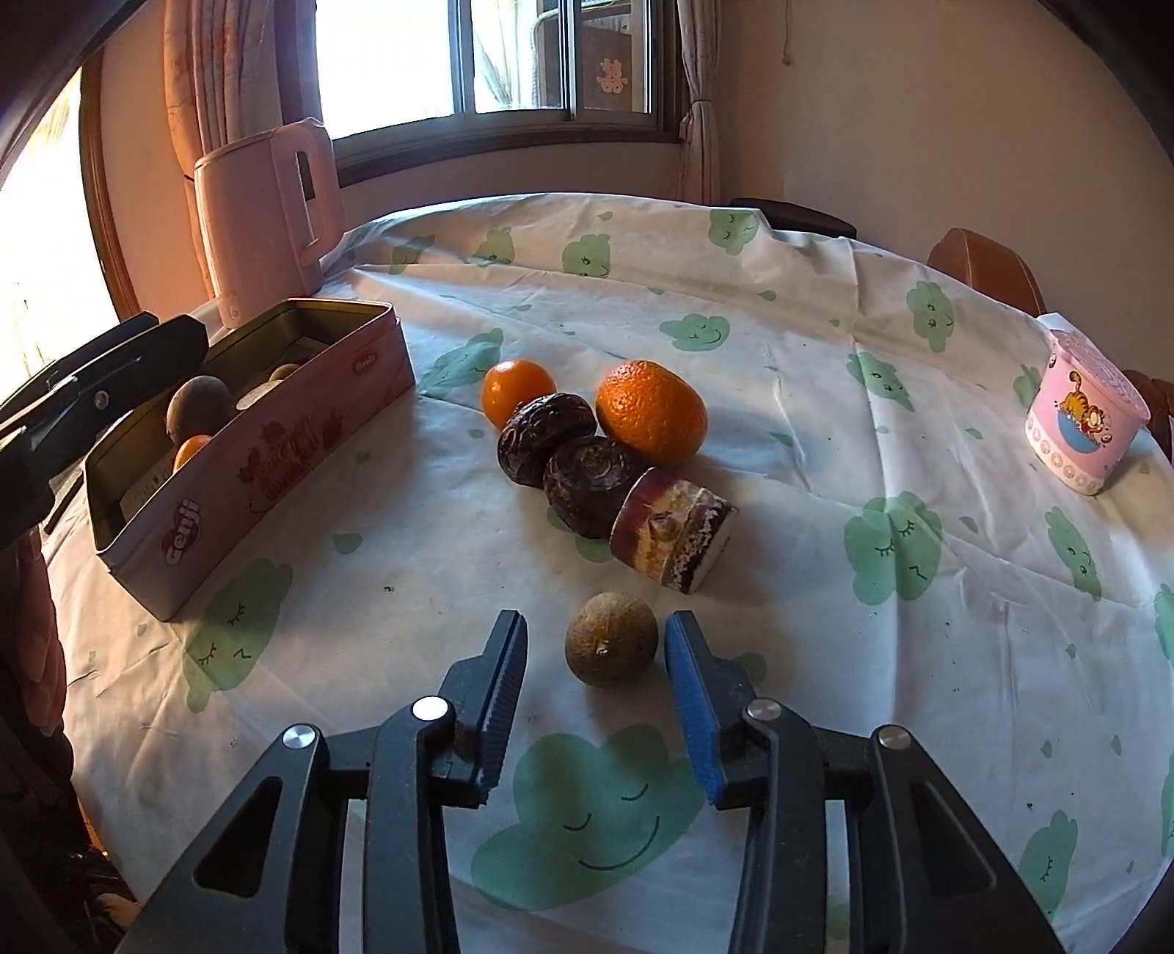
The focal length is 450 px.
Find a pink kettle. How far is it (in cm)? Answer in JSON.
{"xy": [263, 246], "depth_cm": 31.7}
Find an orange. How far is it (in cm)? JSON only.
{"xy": [646, 405], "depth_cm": 16.0}
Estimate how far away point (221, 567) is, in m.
0.151
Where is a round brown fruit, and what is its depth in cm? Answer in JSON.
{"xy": [613, 634], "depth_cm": 11.4}
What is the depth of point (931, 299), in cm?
25.4
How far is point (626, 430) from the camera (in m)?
0.164
